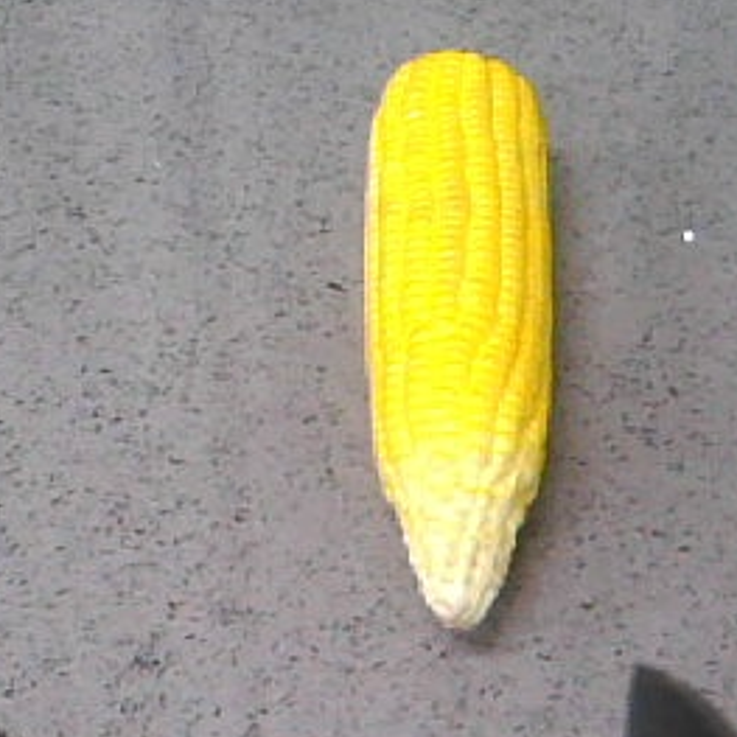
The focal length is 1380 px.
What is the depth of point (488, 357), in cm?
32.1
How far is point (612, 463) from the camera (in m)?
0.353
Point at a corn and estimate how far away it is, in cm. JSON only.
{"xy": [460, 141], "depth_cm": 36.7}
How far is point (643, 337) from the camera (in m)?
0.383
